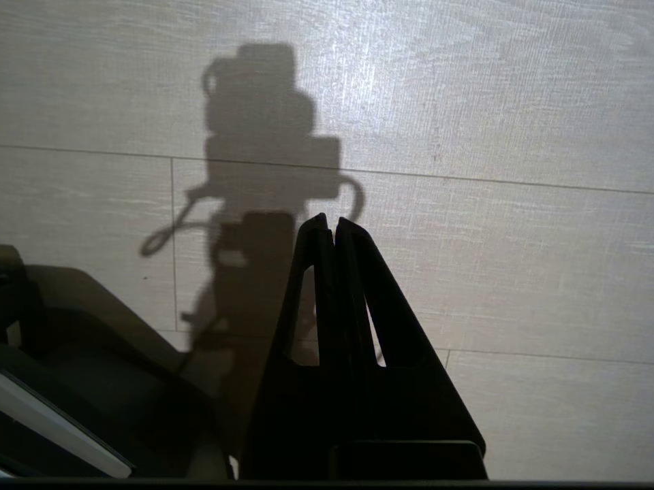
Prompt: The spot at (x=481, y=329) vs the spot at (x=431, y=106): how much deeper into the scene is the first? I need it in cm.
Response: 8.6 cm

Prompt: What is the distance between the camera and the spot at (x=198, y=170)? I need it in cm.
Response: 42.9 cm

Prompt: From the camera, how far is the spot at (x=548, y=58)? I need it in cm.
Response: 40.6 cm

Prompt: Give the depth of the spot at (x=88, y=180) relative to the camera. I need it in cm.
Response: 42.7 cm

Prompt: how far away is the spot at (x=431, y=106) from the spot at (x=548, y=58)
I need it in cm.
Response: 10.9 cm

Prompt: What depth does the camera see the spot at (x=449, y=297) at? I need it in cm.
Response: 48.7 cm

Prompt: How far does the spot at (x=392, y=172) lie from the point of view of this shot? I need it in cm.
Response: 43.7 cm

